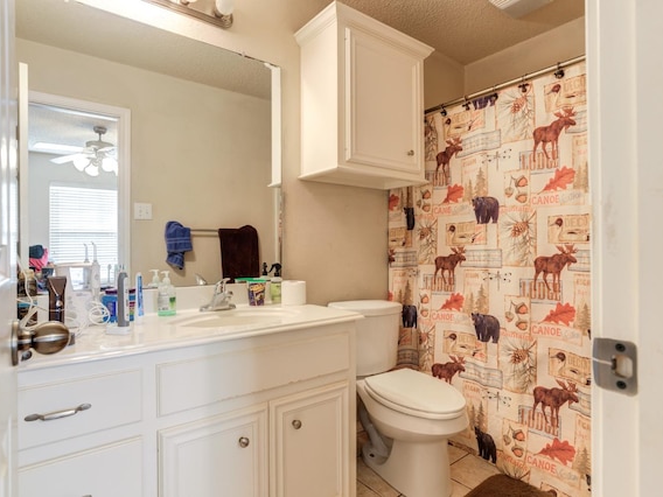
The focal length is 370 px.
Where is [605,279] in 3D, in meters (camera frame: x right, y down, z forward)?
(0.30, 0.03, 0.42)

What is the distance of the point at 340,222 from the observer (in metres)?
2.09

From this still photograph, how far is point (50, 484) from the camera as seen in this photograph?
91cm

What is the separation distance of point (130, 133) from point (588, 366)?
213 centimetres

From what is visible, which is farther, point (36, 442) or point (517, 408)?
point (517, 408)

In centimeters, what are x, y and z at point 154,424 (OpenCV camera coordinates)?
(-51, 50, 105)

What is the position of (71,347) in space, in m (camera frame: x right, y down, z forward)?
(-0.71, 0.27, 0.99)

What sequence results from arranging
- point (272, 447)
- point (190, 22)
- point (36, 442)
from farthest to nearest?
point (190, 22) > point (272, 447) > point (36, 442)

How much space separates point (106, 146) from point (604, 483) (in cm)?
168

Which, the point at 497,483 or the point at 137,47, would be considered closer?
the point at 137,47

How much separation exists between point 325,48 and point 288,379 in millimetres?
1485

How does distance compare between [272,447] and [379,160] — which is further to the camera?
[379,160]

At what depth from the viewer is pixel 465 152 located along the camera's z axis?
203 centimetres

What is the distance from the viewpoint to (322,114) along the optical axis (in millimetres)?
1770

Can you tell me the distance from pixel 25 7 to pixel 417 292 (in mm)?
2151

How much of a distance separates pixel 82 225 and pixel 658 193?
1.59 metres

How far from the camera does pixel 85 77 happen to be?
1.37 metres

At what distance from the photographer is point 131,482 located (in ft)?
3.35

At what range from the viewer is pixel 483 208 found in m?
1.94

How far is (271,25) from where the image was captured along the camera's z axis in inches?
71.5

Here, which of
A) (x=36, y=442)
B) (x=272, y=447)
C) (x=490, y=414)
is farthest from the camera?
(x=490, y=414)

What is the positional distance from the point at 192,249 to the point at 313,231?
2.08 feet

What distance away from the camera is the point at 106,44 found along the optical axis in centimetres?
141
